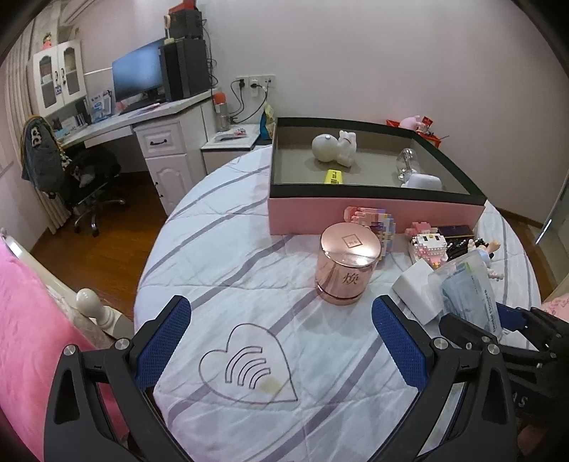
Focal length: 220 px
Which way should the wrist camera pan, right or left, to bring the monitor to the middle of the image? Left.
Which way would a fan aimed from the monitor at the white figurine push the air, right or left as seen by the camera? Right.
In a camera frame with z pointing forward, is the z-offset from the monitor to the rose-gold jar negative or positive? Negative.
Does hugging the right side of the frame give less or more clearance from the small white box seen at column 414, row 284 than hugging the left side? Less.
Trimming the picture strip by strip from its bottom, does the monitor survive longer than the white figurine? Yes.
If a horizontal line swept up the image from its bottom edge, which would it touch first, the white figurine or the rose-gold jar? The rose-gold jar.
